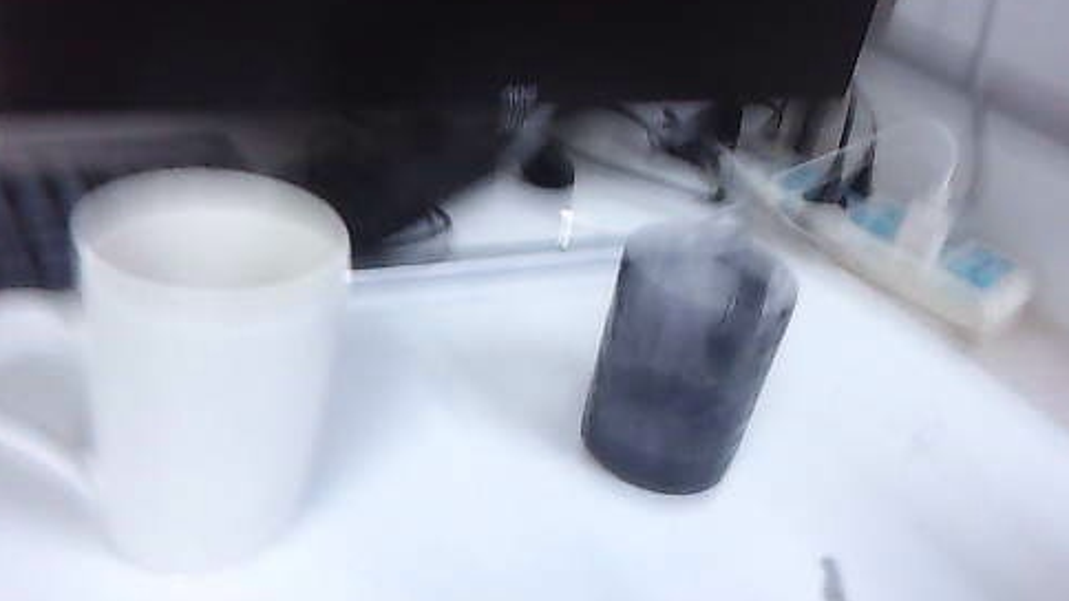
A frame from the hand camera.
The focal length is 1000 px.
the white cup at x=202, y=328, width
In millimetres, please. Just the number.
Answer:
126
I'd like to know which is nearer the camera: the black cup at x=683, y=308 or the white cup at x=202, y=328.
Answer:
white cup
